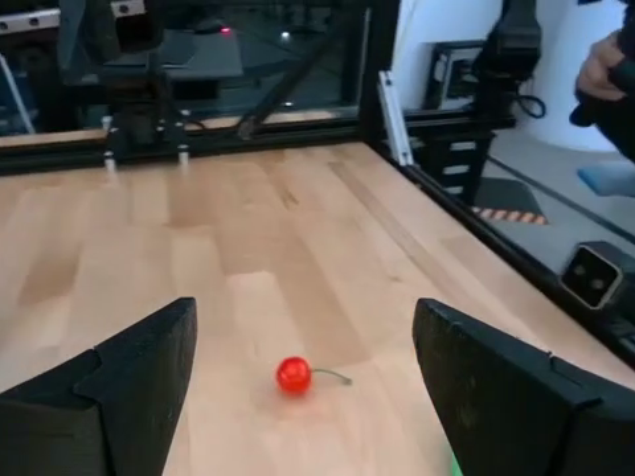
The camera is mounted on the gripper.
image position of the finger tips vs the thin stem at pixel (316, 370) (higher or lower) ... higher
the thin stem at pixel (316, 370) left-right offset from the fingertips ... 3 cm to the right
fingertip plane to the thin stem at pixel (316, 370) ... 17 cm
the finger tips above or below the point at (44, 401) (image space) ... above
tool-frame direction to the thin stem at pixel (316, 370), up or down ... down
